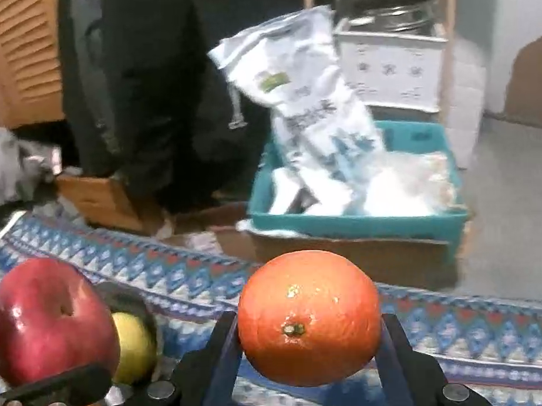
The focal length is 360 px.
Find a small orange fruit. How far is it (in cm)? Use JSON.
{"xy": [307, 309], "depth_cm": 9.4}
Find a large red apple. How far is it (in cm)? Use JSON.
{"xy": [50, 325], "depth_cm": 12.3}
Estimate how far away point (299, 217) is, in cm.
55.1
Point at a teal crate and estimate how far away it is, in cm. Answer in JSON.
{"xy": [402, 134], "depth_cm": 70.8}
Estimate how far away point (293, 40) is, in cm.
55.2
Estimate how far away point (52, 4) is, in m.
0.532
